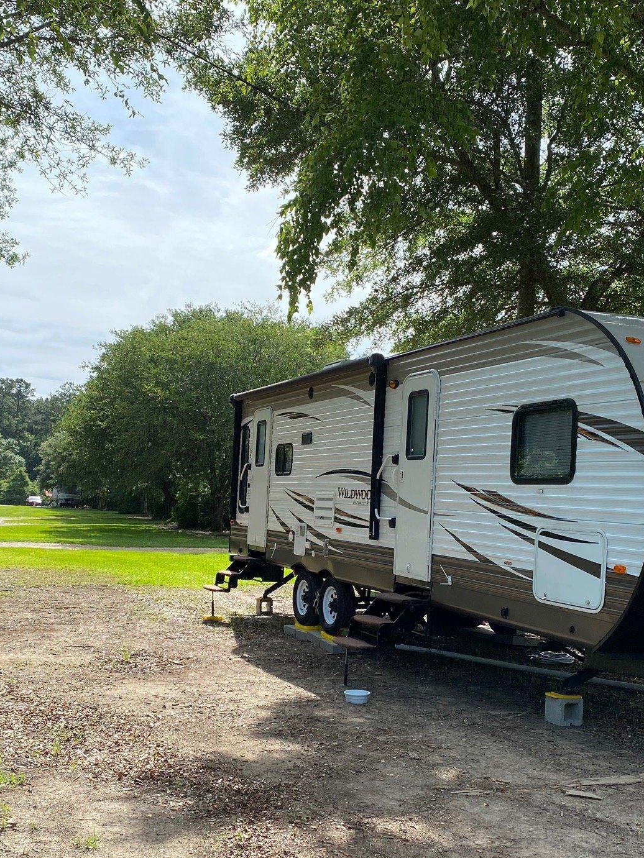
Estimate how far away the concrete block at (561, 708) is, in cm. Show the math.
Opposite edges: (544, 708), (583, 708)
Real span ≈ 32.5 cm
Span in pixels = 583 - 544 = 39 px
Focal length ≈ 880 px
Depth = focal length * real span / span in pixels = 880 * 32.5 / 39 = 733.3 cm
